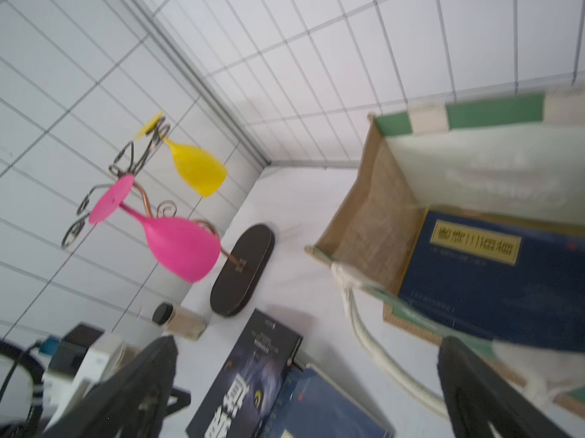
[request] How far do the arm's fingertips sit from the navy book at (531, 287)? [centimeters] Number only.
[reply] 31.0
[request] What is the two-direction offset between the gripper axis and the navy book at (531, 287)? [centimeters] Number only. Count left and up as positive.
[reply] (-23.9, -12.0)
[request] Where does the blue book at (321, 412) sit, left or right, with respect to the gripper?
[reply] right
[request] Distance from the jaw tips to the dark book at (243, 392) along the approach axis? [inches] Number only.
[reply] 7.5
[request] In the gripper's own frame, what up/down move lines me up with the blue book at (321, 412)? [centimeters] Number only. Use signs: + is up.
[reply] -30.8
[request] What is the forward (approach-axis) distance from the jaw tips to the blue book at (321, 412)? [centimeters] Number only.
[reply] 13.8
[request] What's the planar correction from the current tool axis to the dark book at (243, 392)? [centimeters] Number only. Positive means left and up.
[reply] (10.2, -36.1)
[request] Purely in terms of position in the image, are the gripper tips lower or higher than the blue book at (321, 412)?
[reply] higher
